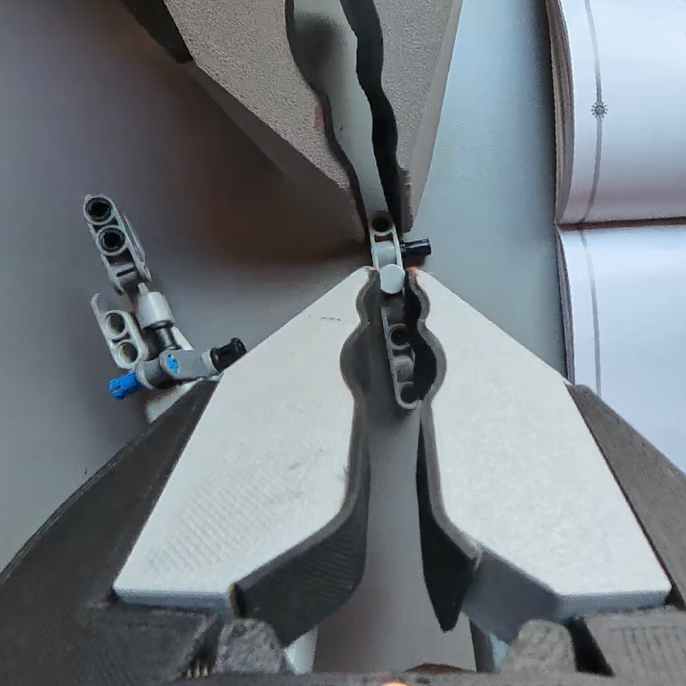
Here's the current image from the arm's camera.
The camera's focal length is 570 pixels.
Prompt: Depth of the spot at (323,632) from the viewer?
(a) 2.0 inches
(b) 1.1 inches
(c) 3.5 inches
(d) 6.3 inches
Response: d

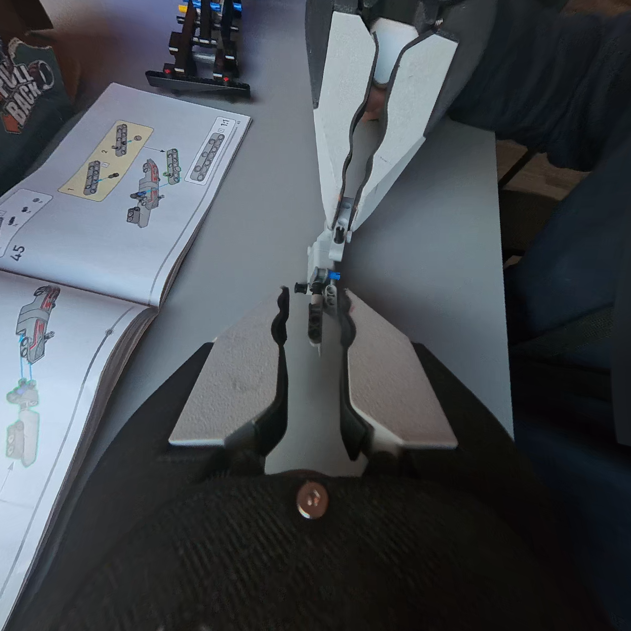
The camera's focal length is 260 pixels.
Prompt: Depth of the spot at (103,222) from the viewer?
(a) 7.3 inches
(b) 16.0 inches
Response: a

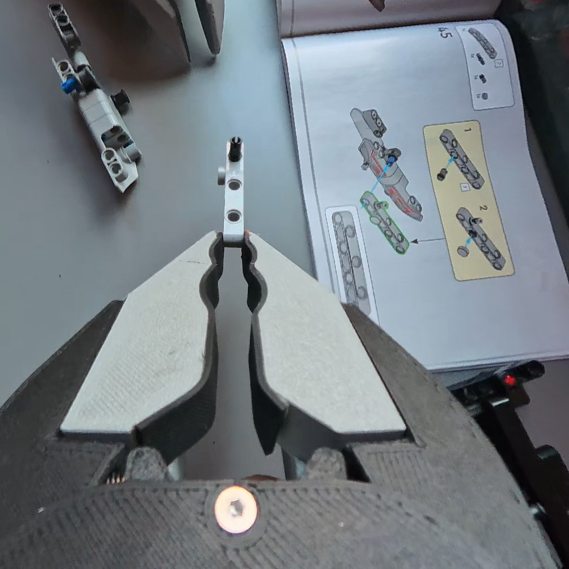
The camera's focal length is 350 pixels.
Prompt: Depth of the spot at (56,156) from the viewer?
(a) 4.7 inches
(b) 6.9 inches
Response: b

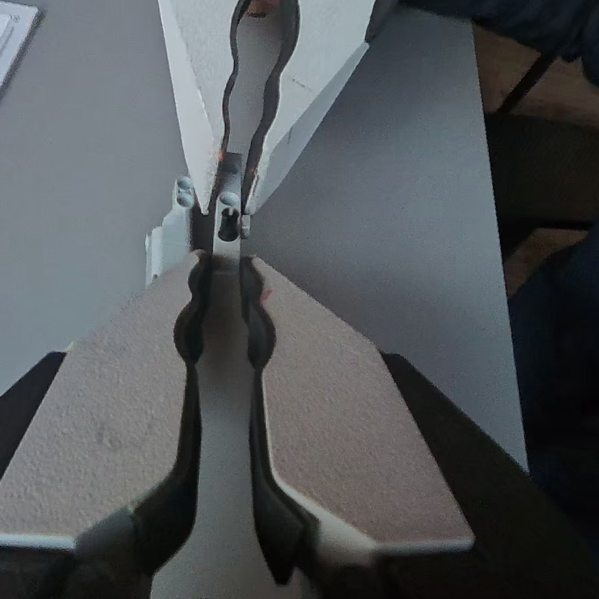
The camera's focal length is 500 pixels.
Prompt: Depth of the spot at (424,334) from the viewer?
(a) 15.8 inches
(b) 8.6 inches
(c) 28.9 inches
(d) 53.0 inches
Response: b

